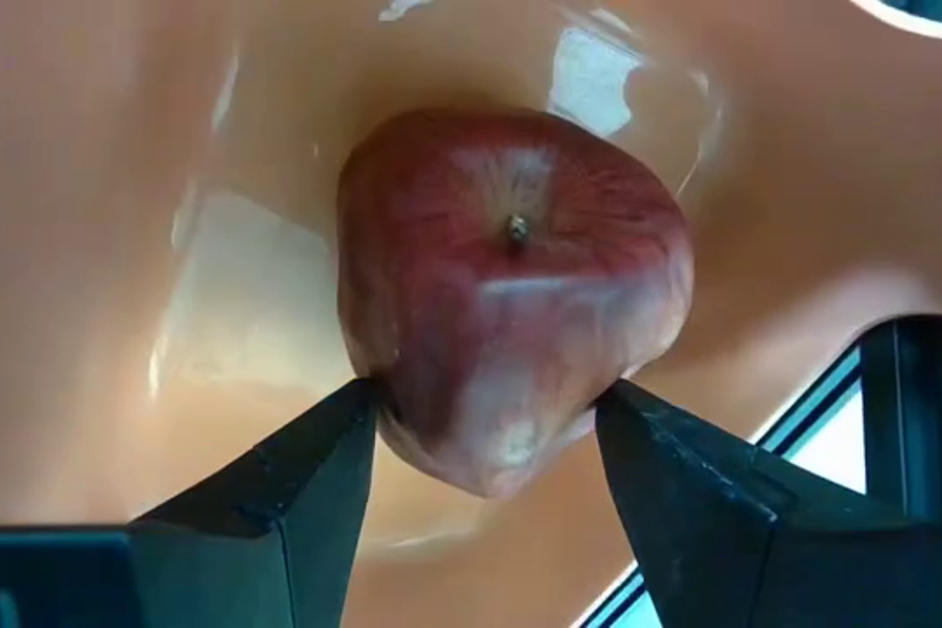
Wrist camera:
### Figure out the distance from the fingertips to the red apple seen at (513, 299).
30 mm

